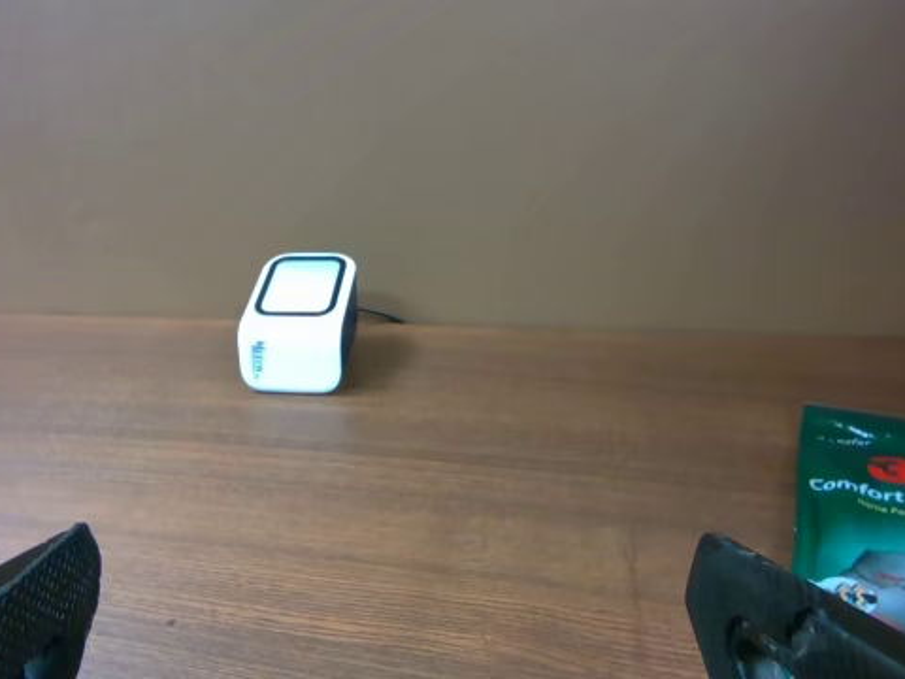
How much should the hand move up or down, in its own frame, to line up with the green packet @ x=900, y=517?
15.8 cm down
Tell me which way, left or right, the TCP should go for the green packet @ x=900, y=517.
right
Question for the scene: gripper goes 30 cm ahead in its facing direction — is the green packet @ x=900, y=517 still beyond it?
No
